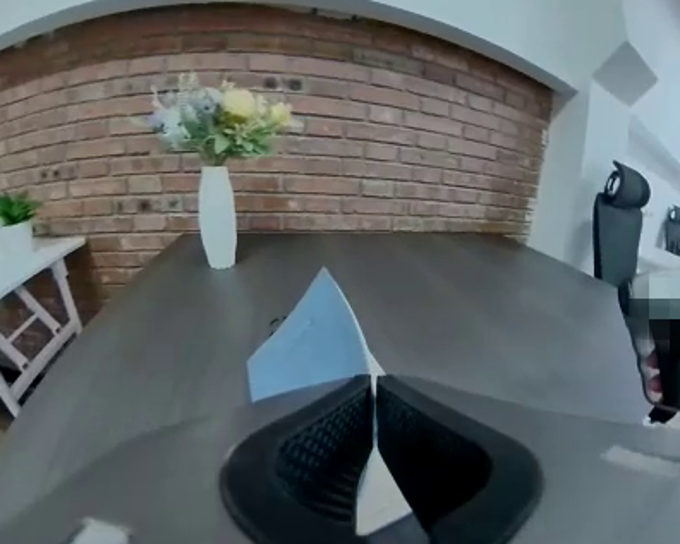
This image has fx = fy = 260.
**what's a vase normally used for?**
It's normally used to hold and display flowers.

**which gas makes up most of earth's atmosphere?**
Nitrogen.

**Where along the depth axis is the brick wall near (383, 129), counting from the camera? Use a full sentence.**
Measured from the camera, the brick wall near (383, 129) is 28.7 inches away.

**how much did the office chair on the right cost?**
Can't tell from the photo.

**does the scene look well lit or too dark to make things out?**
It's well lit, and the main objects are easy to make out.

